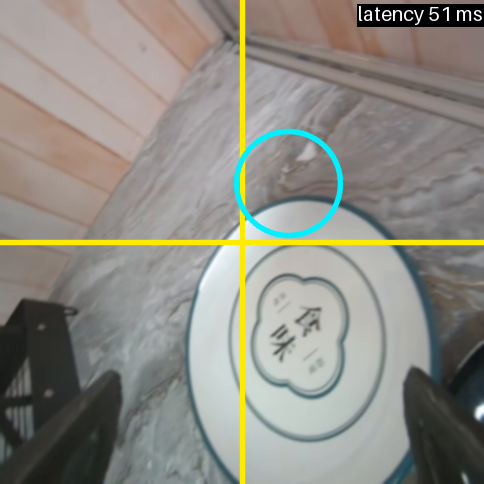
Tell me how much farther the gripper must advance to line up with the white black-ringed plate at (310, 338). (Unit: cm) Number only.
9.7
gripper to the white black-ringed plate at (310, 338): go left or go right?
right
